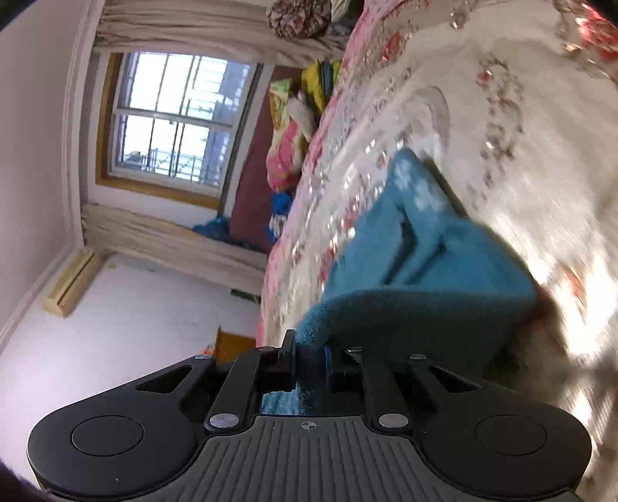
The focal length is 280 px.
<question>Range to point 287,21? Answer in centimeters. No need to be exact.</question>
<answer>Approx. 133 cm.</answer>
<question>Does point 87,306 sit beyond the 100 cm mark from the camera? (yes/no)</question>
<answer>Yes.</answer>
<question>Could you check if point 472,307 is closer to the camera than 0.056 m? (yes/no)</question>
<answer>No.</answer>
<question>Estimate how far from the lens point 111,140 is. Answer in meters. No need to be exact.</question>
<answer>Approx. 2.19 m.</answer>
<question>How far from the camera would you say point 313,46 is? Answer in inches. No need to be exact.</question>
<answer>Approx. 62 in.</answer>
